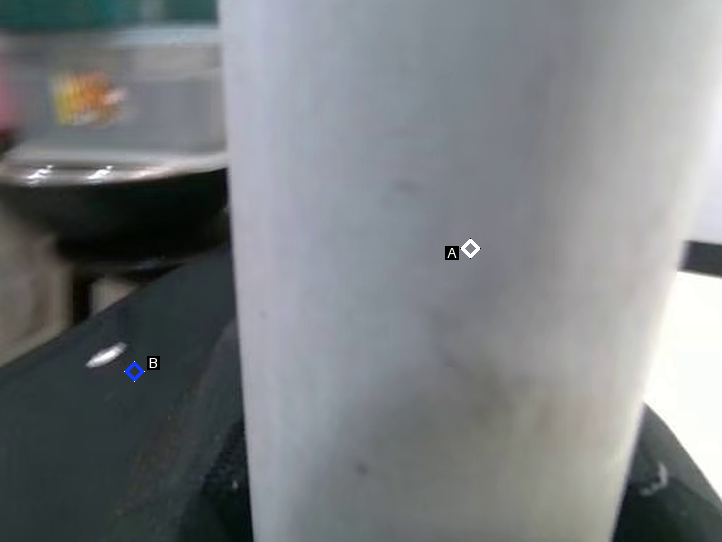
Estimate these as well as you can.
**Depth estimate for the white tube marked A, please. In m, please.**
about 0.049 m

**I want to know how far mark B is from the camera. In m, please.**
about 0.348 m

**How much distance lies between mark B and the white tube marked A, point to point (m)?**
about 0.345 m

